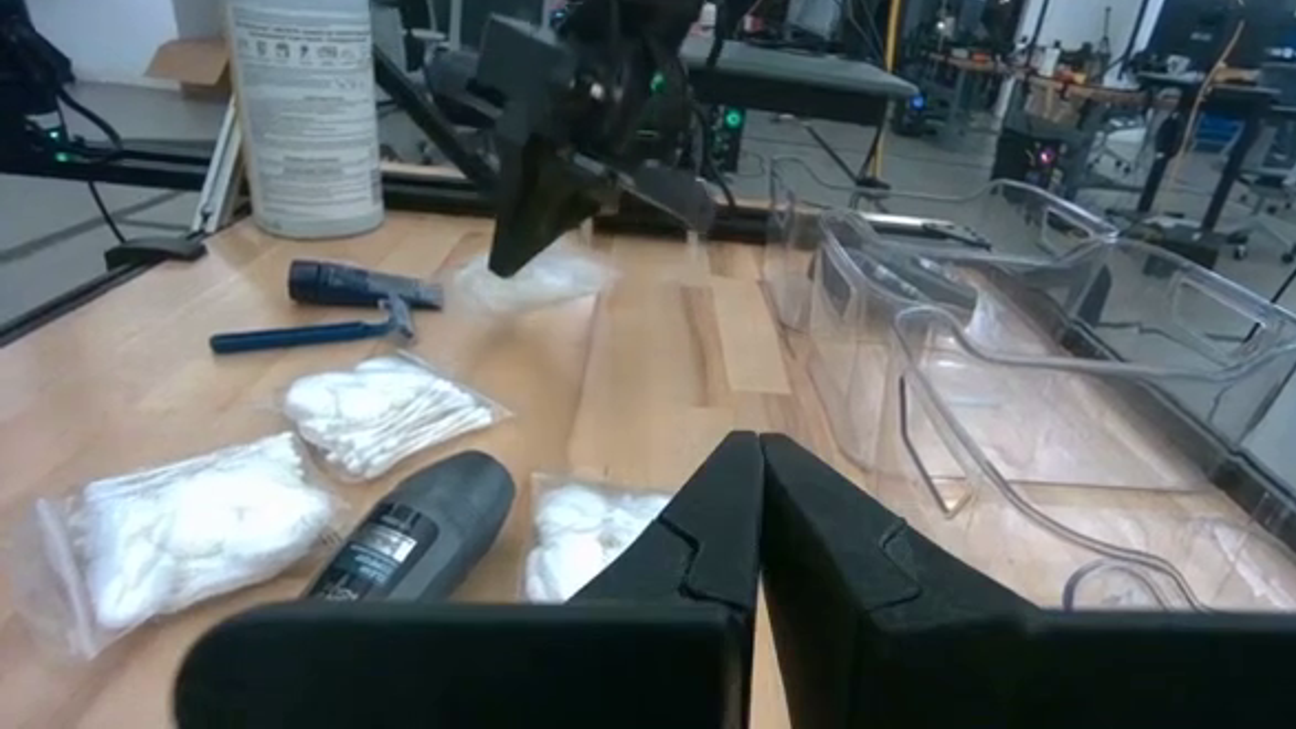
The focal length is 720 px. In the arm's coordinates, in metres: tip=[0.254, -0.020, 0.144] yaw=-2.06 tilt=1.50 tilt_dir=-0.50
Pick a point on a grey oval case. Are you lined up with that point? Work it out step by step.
Grey oval case: pixel (409, 531)
Going straight down, the gripper lands: below the picture
Gap right in the picture ≈ -0.103 m
Gap up in the picture ≈ 0.115 m
Picture right, in the arm's axes = (cos(yaw), sin(yaw)) = (cos(-2.06), sin(-2.06)) = (-0.470, -0.883)
Picture up, in the arm's axes = (-sin(yaw), cos(yaw)) = (0.883, -0.470)
Move = gap right × picture right + gap up × picture up = -0.103 × (-0.470, -0.883) + 0.115 × (0.883, -0.470) = (0.150, 0.037) m
New position = tip + move = (0.254, -0.020) + (0.150, 0.037) = (0.404, 0.017) m
Length of the move = √(0.150² + 0.037²) = 0.154 m
Lined up (within 0.02 m)? 0.154 ≥ 0.02, so no
